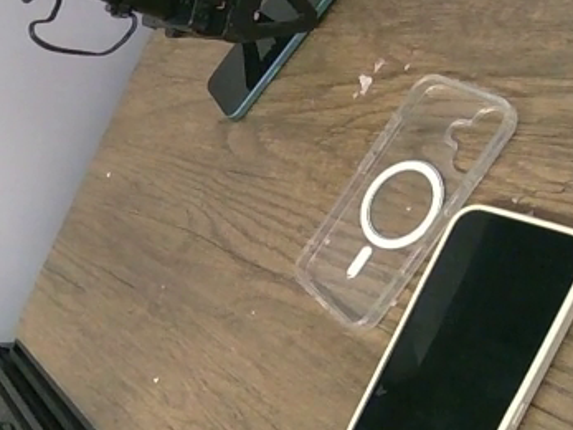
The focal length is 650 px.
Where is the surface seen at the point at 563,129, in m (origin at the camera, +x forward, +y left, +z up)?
(0.350, -0.140, 0.042)

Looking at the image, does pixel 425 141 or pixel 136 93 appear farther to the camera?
pixel 136 93

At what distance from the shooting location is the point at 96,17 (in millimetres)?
743

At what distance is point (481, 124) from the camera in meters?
0.38

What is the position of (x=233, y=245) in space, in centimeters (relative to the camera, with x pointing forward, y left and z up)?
(48.8, 4.1, -2.3)

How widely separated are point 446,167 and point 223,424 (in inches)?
8.58

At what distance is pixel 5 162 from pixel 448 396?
1.896 ft

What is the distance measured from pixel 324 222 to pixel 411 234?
0.228 feet

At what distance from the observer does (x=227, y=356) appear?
17.65 inches

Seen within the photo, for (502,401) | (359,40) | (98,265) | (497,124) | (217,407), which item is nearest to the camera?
(502,401)

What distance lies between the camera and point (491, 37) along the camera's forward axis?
0.40m

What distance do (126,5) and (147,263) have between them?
0.709 feet

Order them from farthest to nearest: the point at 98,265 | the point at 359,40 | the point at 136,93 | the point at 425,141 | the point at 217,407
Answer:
the point at 136,93 > the point at 98,265 > the point at 359,40 > the point at 217,407 > the point at 425,141

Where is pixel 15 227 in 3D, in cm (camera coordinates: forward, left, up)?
(73.2, 32.1, -1.4)

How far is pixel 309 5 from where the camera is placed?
19.42 inches

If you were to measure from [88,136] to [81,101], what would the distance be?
42 millimetres

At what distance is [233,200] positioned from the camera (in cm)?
50.8

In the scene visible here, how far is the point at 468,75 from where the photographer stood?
0.40 metres

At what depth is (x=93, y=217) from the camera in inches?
25.91

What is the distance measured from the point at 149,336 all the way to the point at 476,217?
28.5 centimetres

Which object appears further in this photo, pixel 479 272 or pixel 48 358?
pixel 48 358

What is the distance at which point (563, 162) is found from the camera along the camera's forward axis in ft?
1.13

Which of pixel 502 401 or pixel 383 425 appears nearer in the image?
pixel 502 401
